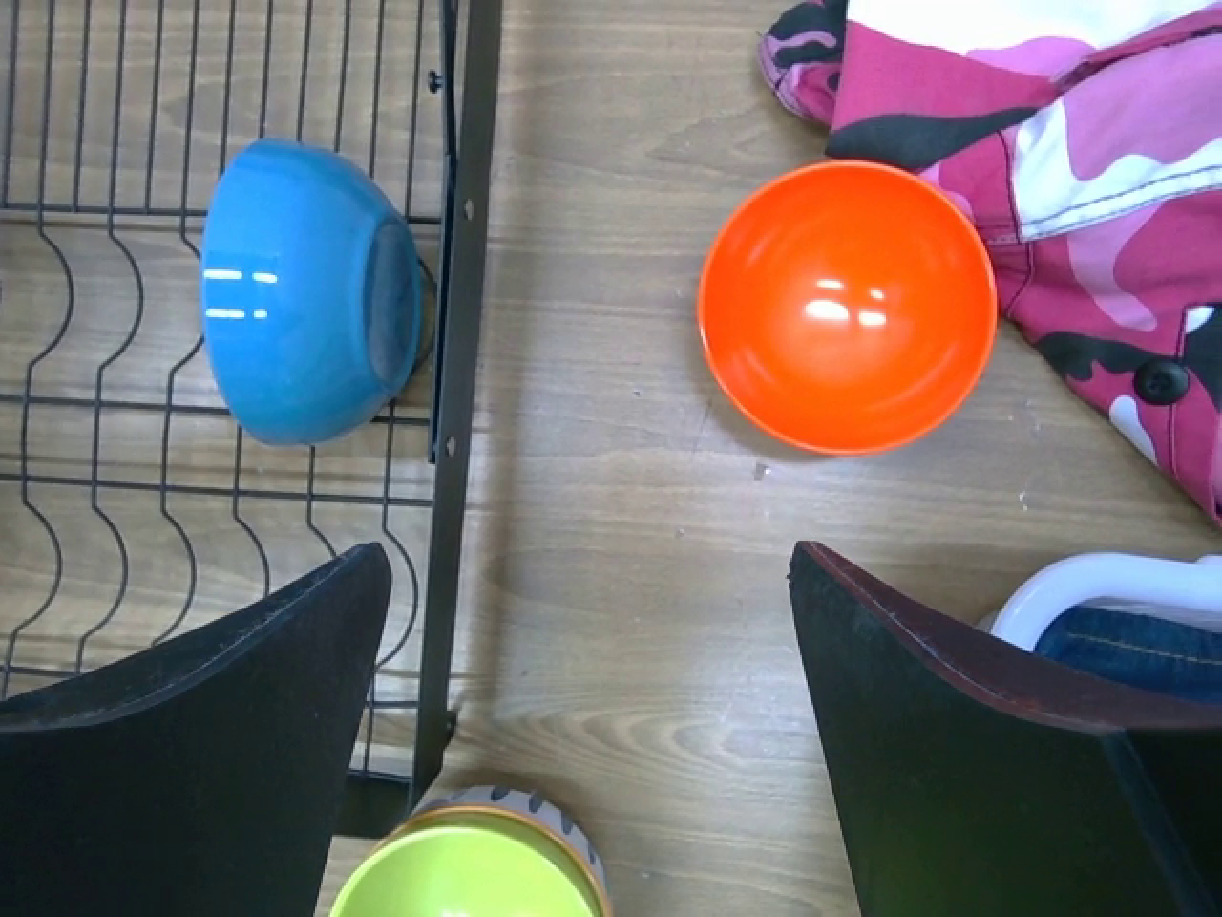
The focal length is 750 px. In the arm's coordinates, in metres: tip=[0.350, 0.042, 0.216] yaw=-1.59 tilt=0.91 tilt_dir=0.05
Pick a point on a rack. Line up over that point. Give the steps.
Rack: pixel (149, 516)
Going straight down, the gripper lands at: (639, 522)
Error right in the image ≈ -0.240 m
Error up in the image ≈ 0.003 m
Image right, in the arm's axes = (cos(yaw), sin(yaw)) = (cos(-1.59), sin(-1.59)) = (-0.019, -1.000)
Image up, in the arm's axes = (-sin(yaw), cos(yaw)) = (1.000, -0.019)
Move = error right * image right + error up * image up = -0.240 * (-0.019, -1.000) + 0.003 * (1.000, -0.019) = (0.008, 0.240) m
New position = tip + move = (0.350, 0.042) + (0.008, 0.240) = (0.358, 0.282) m
Length of the move = sqrt(0.008^2 + 0.240^2) = 0.240 m
Already lined up (within 0.02 m)? 0.240 >= 0.02, so no
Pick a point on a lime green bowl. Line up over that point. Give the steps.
Lime green bowl: pixel (472, 864)
Going straight down, the gripper lands at: (639, 522)
Error right in the image ≈ -0.063 m
Error up in the image ≈ -0.131 m
Image right, in the arm's axes = (cos(yaw), sin(yaw)) = (cos(-1.59), sin(-1.59)) = (-0.019, -1.000)
Image up, in the arm's axes = (-sin(yaw), cos(yaw)) = (1.000, -0.019)
Move = error right * image right + error up * image up = -0.063 * (-0.019, -1.000) + (-0.131) * (1.000, -0.019) = (-0.130, 0.065) m
New position = tip + move = (0.350, 0.042) + (-0.130, 0.065) = (0.220, 0.107) m
Length of the move = sqrt((-0.130)^2 + 0.065^2) = 0.145 m
Already lined up (within 0.02 m)? 0.145 >= 0.02, so no
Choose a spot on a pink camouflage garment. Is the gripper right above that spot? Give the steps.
Pink camouflage garment: pixel (1062, 119)
Going straight down, the gripper lands at: (639, 522)
Error right in the image ≈ 0.155 m
Error up in the image ≈ 0.144 m
Image right, in the arm's axes = (cos(yaw), sin(yaw)) = (cos(-1.59), sin(-1.59)) = (-0.019, -1.000)
Image up, in the arm's axes = (-sin(yaw), cos(yaw)) = (1.000, -0.019)
Move = error right * image right + error up * image up = 0.155 * (-0.019, -1.000) + 0.144 * (1.000, -0.019) = (0.141, -0.158) m
New position = tip + move = (0.350, 0.042) + (0.141, -0.158) = (0.491, -0.116) m
Length of the move = sqrt(0.141^2 + (-0.158)^2) = 0.212 m
Lined up (within 0.02 m)? 0.212 >= 0.02, so no
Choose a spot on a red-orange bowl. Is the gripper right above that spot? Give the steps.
Red-orange bowl: pixel (846, 310)
Going straight down, the gripper lands at: (639, 522)
Error right in the image ≈ 0.088 m
Error up in the image ≈ 0.089 m
Image right, in the arm's axes = (cos(yaw), sin(yaw)) = (cos(-1.59), sin(-1.59)) = (-0.019, -1.000)
Image up, in the arm's axes = (-sin(yaw), cos(yaw)) = (1.000, -0.019)
Move = error right * image right + error up * image up = 0.088 * (-0.019, -1.000) + 0.089 * (1.000, -0.019) = (0.087, -0.090) m
New position = tip + move = (0.350, 0.042) + (0.087, -0.090) = (0.437, -0.048) m
Length of the move = sqrt(0.087^2 + (-0.090)^2) = 0.125 m
Lined up (within 0.02 m)? 0.125 >= 0.02, so no
